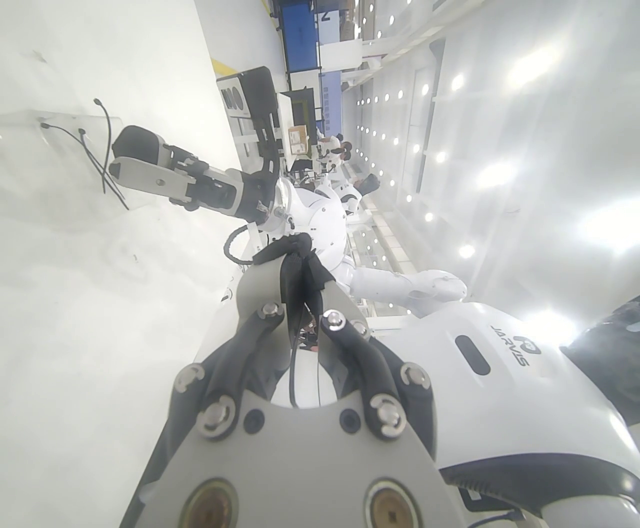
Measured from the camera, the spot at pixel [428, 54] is 4612 mm away.
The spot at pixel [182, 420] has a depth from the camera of 63 mm.
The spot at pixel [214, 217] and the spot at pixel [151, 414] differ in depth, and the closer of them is the spot at pixel [151, 414].
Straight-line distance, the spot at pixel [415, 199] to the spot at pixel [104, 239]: 6138 mm.
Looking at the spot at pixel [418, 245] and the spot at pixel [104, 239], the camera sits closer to the spot at pixel [104, 239].
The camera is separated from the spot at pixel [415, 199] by 5465 mm.
